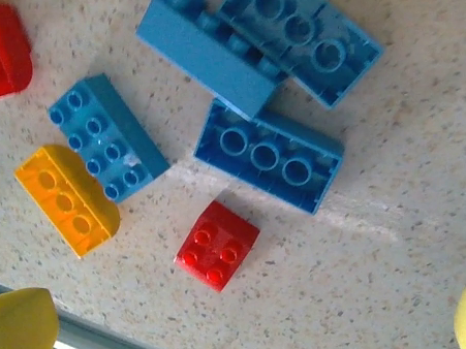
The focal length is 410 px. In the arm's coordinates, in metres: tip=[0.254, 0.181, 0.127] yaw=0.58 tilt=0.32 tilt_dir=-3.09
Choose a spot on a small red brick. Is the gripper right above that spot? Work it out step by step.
Small red brick: at (217, 244)
Where the gripper would land: (312, 170)
Gap right in the image ~ -0.049 m
Gap up in the image ~ -0.046 m
Image right, in the arm's axes = (cos(yaw), sin(yaw)) = (cos(0.58), sin(0.58)) = (0.836, 0.548)
Image up, in the arm's axes = (-sin(yaw), cos(yaw)) = (-0.548, 0.836)
Move = gap right * image right + gap up * image up = -0.049 * (0.836, 0.548) + (-0.046) * (-0.548, 0.836) = (-0.016, -0.065) m
Target = tip + move = (0.254, 0.181) + (-0.016, -0.065) = (0.238, 0.116) m
Distance to move = sqrt((-0.016)**2 + (-0.065)**2) = 0.067 m
Lined up (within 0.02 m)? 0.067 >= 0.02, so no
